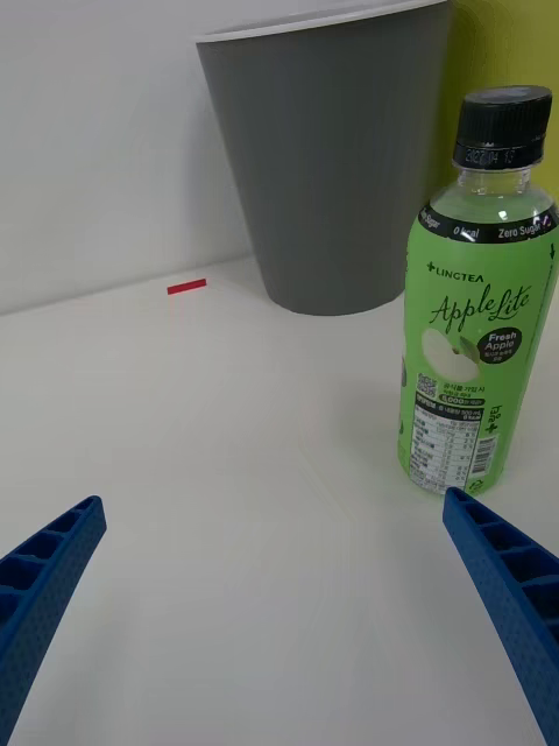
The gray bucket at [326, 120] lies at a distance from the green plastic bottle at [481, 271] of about 20.1 cm.
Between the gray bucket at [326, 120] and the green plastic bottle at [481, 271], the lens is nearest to the green plastic bottle.
